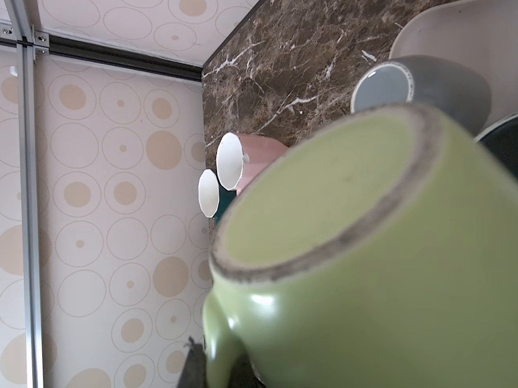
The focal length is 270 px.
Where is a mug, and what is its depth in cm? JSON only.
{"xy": [423, 79], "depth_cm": 20.2}
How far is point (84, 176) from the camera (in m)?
0.662
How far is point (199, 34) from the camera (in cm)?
65.4
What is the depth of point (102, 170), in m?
0.682
